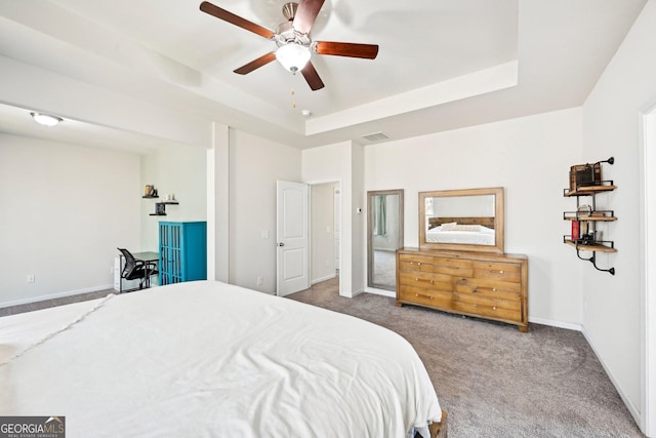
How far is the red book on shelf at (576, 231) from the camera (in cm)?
263.3
